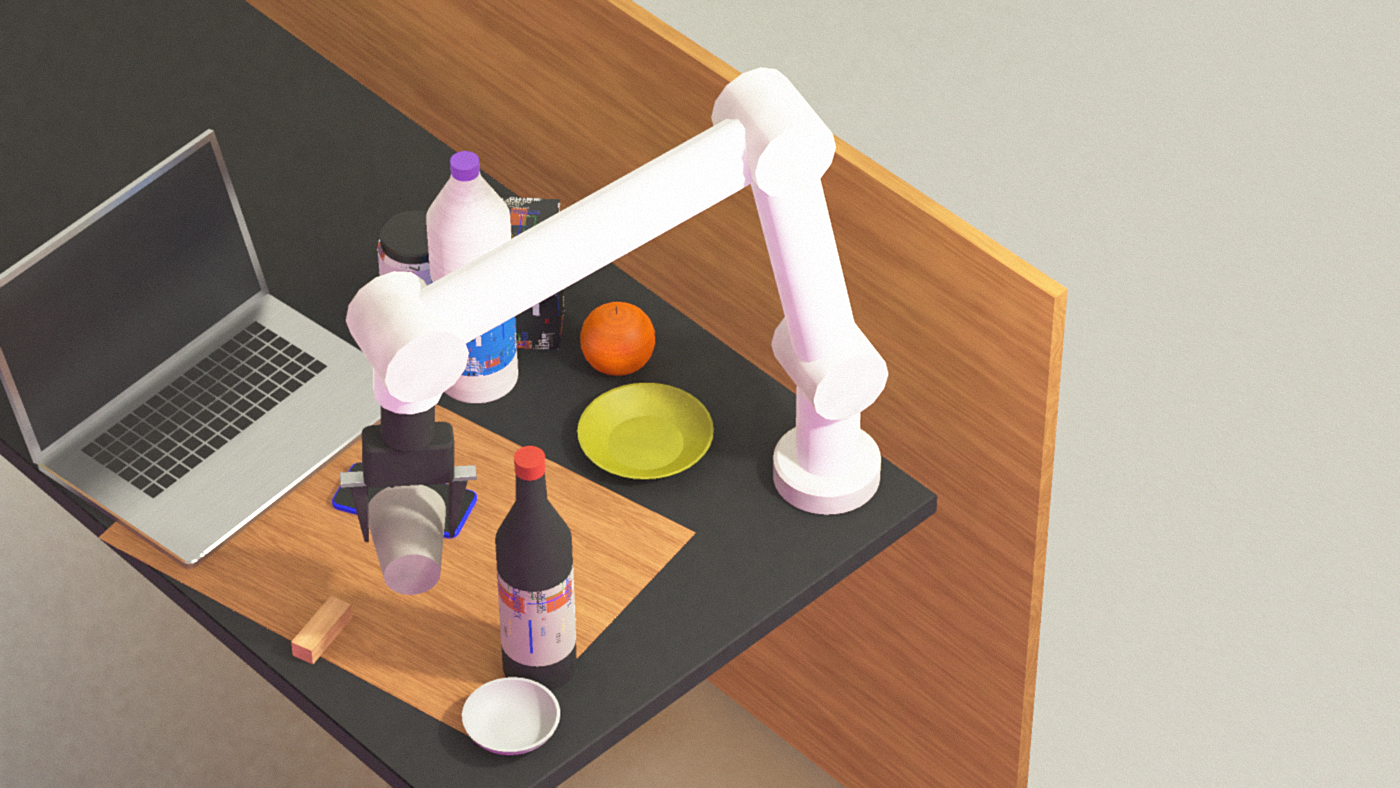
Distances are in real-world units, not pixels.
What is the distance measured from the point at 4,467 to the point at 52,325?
4.156ft

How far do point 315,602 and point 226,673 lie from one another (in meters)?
1.090

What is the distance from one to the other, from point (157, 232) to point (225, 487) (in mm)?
295

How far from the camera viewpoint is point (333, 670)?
4.081 metres

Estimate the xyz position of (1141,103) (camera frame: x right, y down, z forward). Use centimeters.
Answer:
(66.2, -43.6, 600.9)

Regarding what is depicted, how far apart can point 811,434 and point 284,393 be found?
1.941 ft

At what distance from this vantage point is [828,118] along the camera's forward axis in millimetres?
5988

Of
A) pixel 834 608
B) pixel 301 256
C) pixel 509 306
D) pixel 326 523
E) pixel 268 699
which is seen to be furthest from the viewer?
pixel 268 699

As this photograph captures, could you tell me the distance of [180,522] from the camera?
13.822ft

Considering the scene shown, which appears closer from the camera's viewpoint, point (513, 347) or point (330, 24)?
point (513, 347)

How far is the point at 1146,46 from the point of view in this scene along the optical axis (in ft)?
20.026

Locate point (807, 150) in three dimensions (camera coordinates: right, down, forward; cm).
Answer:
(10.4, -23.4, 385.9)

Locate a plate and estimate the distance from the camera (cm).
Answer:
(645, 430), 431.9 cm

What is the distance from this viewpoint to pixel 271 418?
14.183 feet

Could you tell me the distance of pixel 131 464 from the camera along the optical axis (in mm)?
4273

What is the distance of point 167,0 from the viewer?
15.926 ft

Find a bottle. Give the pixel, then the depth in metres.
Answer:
[535,581], 3.942 metres

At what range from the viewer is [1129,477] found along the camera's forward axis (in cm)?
545.0
